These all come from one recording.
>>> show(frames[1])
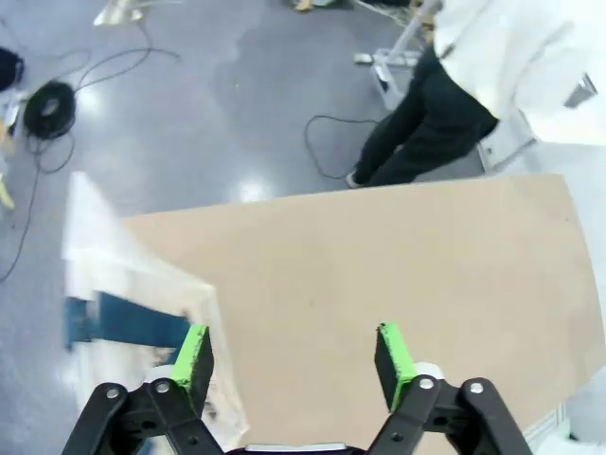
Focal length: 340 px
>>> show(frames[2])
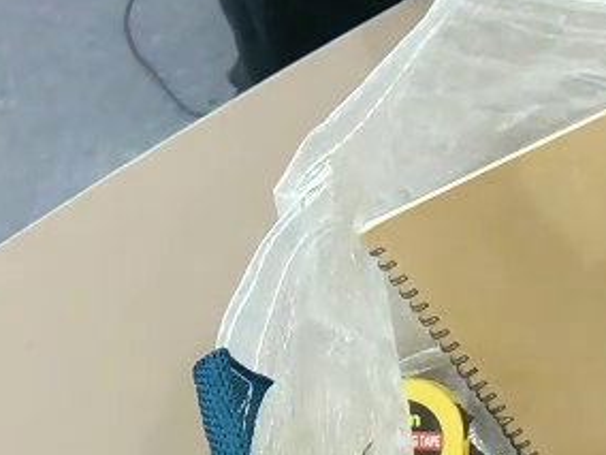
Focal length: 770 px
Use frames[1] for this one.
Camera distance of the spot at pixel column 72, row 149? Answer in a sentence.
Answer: Judging by eye, the spot at pixel column 72, row 149 is 1557 mm from the camera.
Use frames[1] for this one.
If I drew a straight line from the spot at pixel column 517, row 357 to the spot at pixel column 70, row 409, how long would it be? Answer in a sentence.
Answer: In the real scene, the spot at pixel column 517, row 357 and the spot at pixel column 70, row 409 are separated by 1703 mm, point to point.
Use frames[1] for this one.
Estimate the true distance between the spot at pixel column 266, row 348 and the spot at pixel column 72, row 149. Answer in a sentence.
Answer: Measured point to point, the spot at pixel column 266, row 348 and the spot at pixel column 72, row 149 are 1688 mm apart.
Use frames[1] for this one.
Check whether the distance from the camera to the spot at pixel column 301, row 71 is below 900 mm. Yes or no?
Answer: No
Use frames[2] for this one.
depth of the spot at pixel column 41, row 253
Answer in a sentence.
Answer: The distance between the lens and the spot at pixel column 41, row 253 is 419 mm.
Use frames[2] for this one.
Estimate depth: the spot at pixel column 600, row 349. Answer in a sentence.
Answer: The spot at pixel column 600, row 349 sits 272 mm from the camera.
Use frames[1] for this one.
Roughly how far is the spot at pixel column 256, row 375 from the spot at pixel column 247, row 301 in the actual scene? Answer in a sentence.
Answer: The actual distance between the spot at pixel column 256, row 375 and the spot at pixel column 247, row 301 is close to 120 mm.
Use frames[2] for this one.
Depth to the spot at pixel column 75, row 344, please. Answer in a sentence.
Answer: In camera coordinates, the spot at pixel column 75, row 344 has a depth of 402 mm.
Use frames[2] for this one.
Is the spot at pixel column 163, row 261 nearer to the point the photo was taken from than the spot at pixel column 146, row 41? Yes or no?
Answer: Yes
